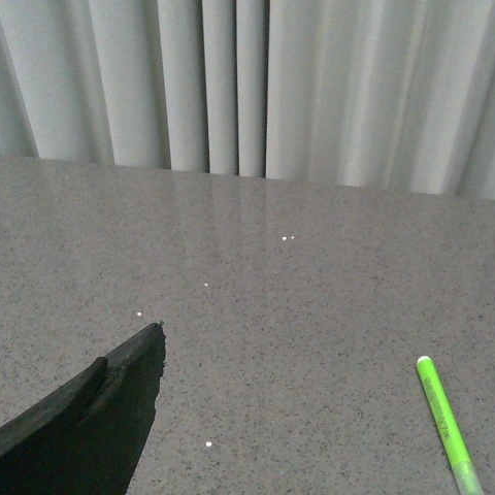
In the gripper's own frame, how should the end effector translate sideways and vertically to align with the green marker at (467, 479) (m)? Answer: You'd move 0.113 metres to the right and 0.212 metres down.
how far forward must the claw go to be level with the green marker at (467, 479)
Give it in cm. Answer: The green marker at (467, 479): 9.2 centimetres.
